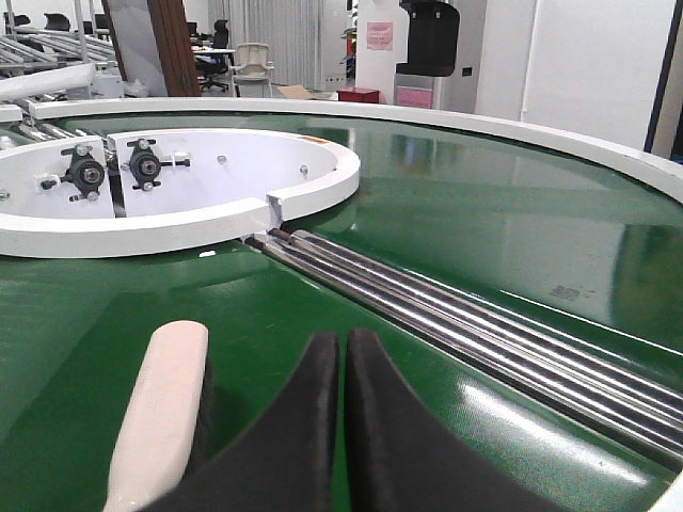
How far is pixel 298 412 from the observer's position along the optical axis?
0.083 meters

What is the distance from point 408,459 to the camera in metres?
0.069

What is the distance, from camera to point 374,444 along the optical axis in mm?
74

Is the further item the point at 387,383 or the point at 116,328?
the point at 116,328

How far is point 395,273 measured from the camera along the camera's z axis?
57.2 centimetres

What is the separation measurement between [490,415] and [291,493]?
0.332 m

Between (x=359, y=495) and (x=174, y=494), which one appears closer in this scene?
(x=174, y=494)

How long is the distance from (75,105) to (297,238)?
1.109 metres

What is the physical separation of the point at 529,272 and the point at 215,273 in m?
0.340

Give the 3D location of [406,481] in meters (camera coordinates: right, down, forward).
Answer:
(0.008, 0.029, 0.064)

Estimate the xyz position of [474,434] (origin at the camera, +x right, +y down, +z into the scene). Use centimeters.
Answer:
(8.6, 12.6, 34.5)

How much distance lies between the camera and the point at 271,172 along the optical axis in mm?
1097

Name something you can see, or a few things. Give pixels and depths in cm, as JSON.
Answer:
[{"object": "broom", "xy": [160, 411], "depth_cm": 27.5}]

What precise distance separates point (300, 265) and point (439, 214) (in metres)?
0.257

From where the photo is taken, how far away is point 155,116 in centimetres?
152.1

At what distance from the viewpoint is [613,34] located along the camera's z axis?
3040mm

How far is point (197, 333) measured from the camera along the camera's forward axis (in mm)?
349

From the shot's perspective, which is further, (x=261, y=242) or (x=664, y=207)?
(x=664, y=207)
